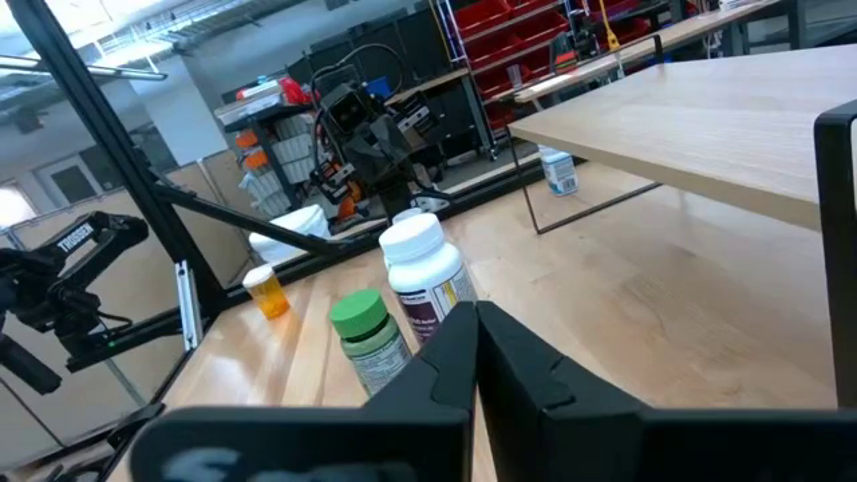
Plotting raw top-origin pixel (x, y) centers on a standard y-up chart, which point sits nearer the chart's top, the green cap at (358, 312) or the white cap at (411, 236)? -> the green cap
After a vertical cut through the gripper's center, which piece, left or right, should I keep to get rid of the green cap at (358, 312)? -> right
